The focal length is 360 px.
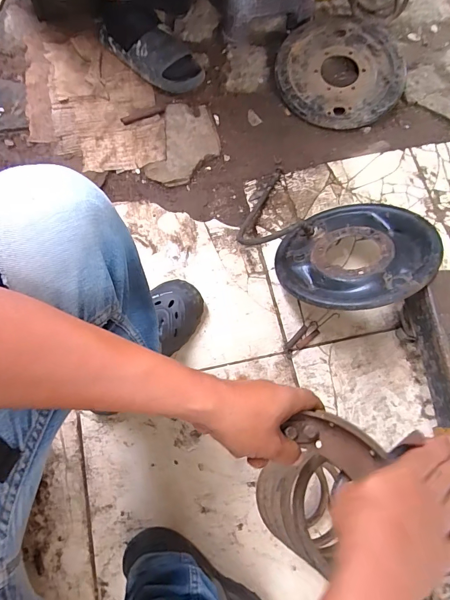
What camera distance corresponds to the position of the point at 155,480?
62.4 centimetres

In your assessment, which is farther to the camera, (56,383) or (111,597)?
(111,597)

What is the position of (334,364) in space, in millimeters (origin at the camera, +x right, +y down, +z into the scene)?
(207, 123, 698)

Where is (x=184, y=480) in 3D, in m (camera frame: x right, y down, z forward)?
(-0.071, 0.313, 0.626)

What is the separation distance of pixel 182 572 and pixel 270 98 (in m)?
0.947

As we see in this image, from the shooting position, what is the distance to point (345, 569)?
23.2 cm

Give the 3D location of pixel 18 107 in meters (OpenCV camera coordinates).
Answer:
(-0.480, -0.445, 0.824)

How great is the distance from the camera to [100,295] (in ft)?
1.005

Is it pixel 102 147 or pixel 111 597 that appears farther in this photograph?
pixel 102 147

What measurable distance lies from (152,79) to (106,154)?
0.226 meters

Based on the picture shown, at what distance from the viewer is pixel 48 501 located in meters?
0.601

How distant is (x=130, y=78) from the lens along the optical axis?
87.7 centimetres

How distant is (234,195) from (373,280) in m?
0.365

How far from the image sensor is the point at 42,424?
306 mm

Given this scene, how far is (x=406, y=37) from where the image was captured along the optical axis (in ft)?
3.041

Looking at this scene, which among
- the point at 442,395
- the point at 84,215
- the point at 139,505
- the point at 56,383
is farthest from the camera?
the point at 139,505

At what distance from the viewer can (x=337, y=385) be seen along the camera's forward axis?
2.251ft

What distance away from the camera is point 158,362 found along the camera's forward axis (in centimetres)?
27.7

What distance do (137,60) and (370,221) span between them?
652 millimetres

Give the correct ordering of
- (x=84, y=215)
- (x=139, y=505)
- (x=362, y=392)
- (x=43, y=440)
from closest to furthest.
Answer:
(x=84, y=215), (x=43, y=440), (x=139, y=505), (x=362, y=392)

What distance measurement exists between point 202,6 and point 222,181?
1.683 ft

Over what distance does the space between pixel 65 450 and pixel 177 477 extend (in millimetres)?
205

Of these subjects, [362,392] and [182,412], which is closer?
[182,412]
